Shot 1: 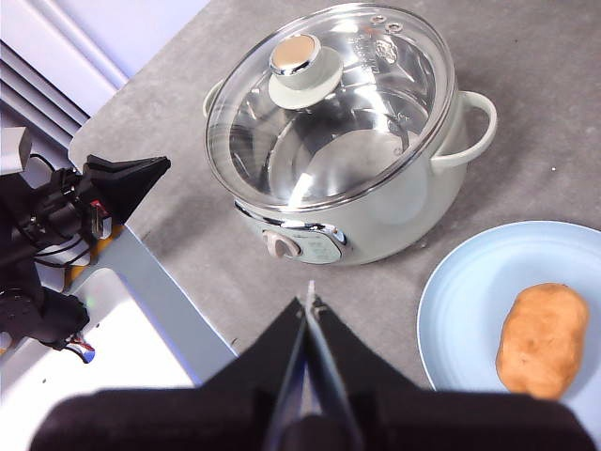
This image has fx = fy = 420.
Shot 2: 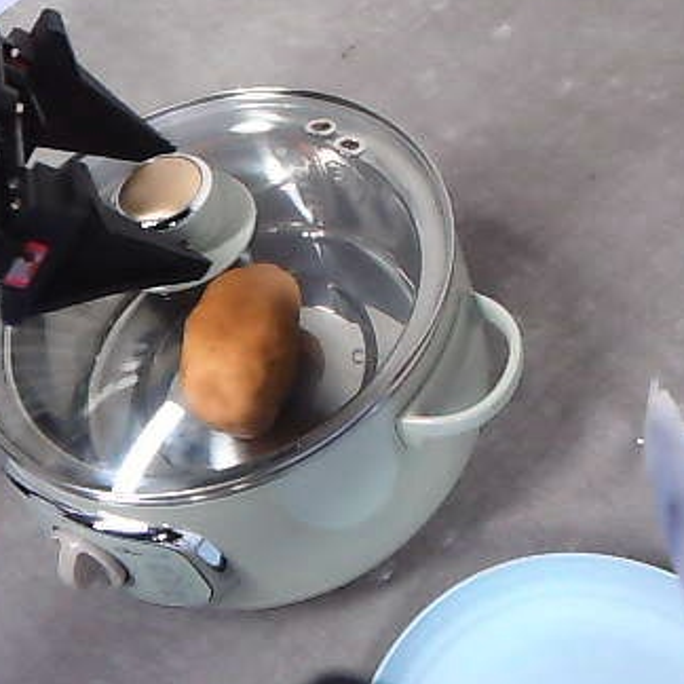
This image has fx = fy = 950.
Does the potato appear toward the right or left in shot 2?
left

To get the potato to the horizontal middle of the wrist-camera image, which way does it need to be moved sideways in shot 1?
left

